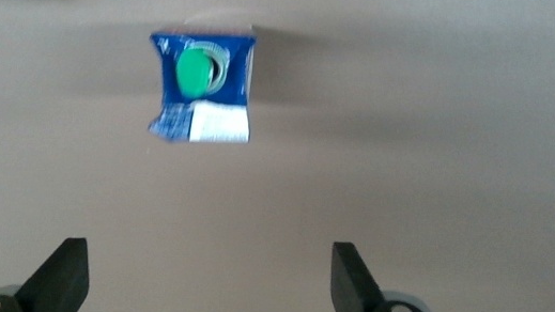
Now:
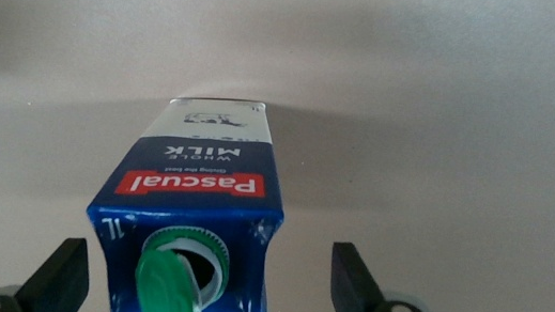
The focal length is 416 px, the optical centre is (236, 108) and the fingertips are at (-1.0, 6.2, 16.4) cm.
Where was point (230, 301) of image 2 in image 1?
[227, 86]
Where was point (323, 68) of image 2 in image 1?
[294, 1]
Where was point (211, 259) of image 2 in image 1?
[219, 62]
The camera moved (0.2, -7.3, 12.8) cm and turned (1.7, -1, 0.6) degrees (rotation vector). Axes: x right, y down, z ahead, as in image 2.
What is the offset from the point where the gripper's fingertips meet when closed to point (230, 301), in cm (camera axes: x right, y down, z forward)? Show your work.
Same point in image 1: (227, 86)
Lens distortion: small
Corrected for the turn = (227, 86) rotated by (-1.7, 1, -0.6) degrees = (234, 98)
Parallax in y = 98 - 301 = -203 px
Pixels from centre = 98 - 108 = -10 px
Depth = (focal length · move down - pixels from centre · move ahead) / parallax = (416 · (-7.3) - (-10) · 12.8) / (-203) = (-3036.8 - (-128)) / (-203) = -2908.8 / (-203) = 14.3 cm
Right of the camera = (x - centre x) · depth / focal length = (230 - 236) · 14.3 / 416 = -0.2 cm
Down from the camera = (y - centre y) · depth / focal length = (301 - 108) · 14.3 / 416 = 6.6 cm
Offset = (right, down, depth) - fingertips = (-0.2, 6.6, 14.3) - (-1.0, 6.2, 16.4) = (0.8, 0.4, -2.1) cm
Between the fingers? yes
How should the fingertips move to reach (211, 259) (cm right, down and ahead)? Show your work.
Same point in image 1: (219, 62)
Lens distortion: small
Corrected for the turn = (219, 62) rotated by (-1.7, 1, -0.6) degrees = (226, 75)
Parallax in y = 75 - 259 = -184 px
Pixels from centre = 75 - 108 = -33 px
Depth = (focal length · move down - pixels from centre · move ahead) / parallax = (416 · (-7.3) - (-33) · 12.8) / (-184) = (-3036.8 - (-422.4)) / (-184) = -2614.4 / (-184) = 14.2 cm
Right of the camera = (x - centre x) · depth / focal length = (211 - 236) · 14.2 / 416 = -0.9 cm
Down from the camera = (y - centre y) · depth / focal length = (259 - 108) · 14.2 / 416 = 5.2 cm
Offset = (right, down, depth) - fingertips = (-0.9, 5.2, 14.2) - (-1.0, 6.2, 16.4) = (0.1, -1.0, -2.2) cm
Between the fingers? maybe
